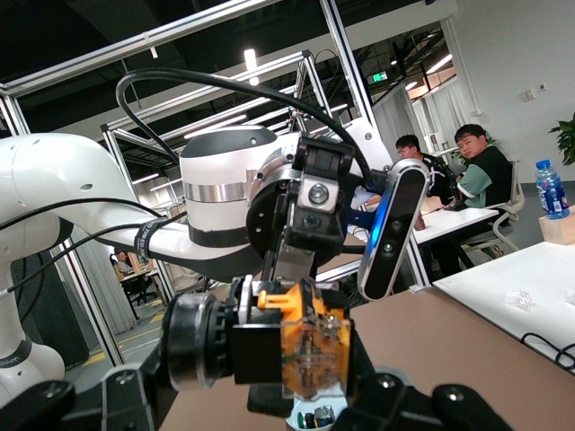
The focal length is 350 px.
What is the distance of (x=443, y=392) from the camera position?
0.104 metres

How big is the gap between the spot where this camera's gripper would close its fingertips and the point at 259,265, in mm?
189

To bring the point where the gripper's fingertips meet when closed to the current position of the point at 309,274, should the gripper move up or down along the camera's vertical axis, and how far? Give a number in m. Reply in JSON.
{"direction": "up", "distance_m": 0.023}

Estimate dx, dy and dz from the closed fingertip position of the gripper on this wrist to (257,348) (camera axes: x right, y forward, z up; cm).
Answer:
(0.0, -4.7, 1.5)

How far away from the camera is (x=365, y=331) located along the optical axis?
1122 millimetres

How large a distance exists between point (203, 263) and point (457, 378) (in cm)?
68.1

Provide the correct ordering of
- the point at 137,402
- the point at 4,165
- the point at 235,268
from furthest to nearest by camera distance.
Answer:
the point at 4,165
the point at 235,268
the point at 137,402

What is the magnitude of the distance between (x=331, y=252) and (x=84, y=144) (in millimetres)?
391

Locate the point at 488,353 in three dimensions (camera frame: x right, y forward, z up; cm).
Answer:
(46.7, 81.0, -32.1)

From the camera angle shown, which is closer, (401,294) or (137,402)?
(137,402)

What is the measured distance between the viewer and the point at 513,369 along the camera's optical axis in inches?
28.76

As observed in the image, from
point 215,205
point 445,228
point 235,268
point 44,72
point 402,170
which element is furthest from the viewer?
point 445,228

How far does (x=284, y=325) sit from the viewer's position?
115 millimetres

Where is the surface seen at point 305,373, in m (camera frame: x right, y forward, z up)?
(0.006, 0.118, -0.054)

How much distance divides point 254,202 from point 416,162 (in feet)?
0.373

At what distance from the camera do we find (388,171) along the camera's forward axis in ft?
0.784

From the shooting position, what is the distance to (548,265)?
44.42 inches

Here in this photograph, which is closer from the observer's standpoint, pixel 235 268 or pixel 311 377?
pixel 311 377

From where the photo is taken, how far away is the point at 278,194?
0.239 meters

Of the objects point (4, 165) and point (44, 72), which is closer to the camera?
point (4, 165)

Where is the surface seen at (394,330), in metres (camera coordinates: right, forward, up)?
(0.322, 1.064, -0.350)

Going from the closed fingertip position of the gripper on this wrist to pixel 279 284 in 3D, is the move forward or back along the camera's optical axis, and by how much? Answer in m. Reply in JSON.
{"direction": "back", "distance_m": 0.028}

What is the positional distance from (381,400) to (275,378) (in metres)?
0.036

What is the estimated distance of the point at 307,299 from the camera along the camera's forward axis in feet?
0.411

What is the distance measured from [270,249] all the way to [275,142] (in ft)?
0.334

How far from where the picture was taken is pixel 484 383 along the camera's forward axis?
0.719 meters

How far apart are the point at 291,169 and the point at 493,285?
114.5cm
